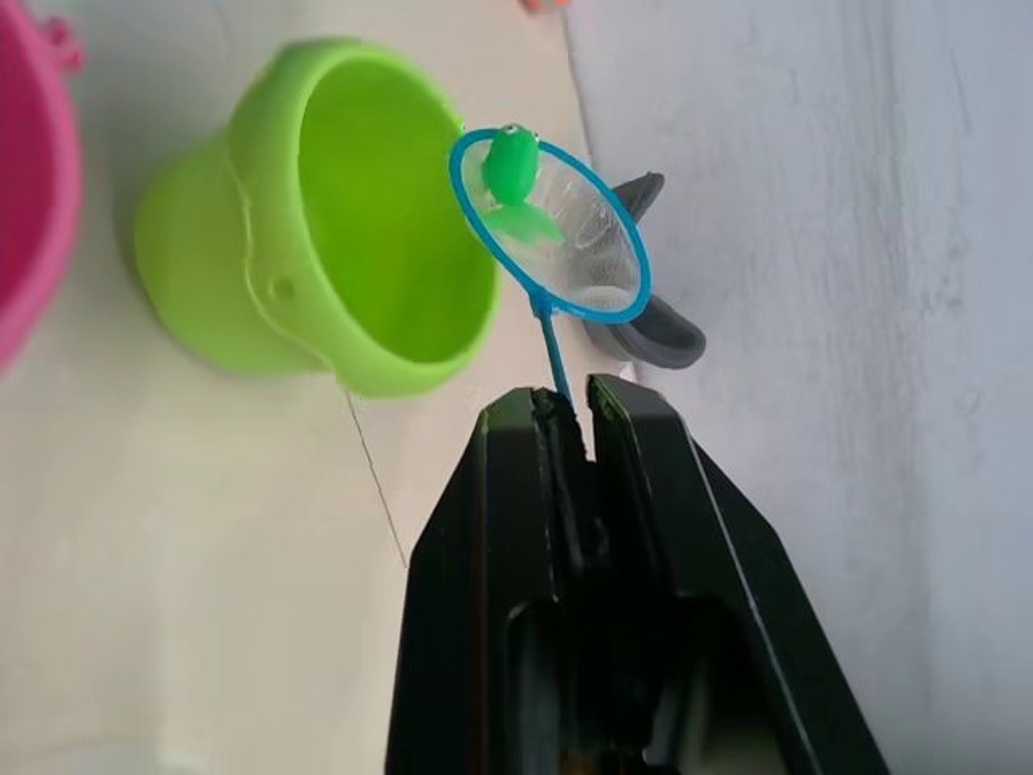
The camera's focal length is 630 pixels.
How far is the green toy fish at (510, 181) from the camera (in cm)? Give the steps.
True size ≈ 3.4 cm
Opposite edges: (498, 133), (527, 243)
Size in the image = √((527 − 498)² + (243 − 133)²) = 114 px
Distance = focal length × true size ÷ size in the image = 630 × 3.4 ÷ 114 = 18.8 cm
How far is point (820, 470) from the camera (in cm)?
59.7
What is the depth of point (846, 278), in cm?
51.9
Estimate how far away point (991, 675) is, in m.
0.603
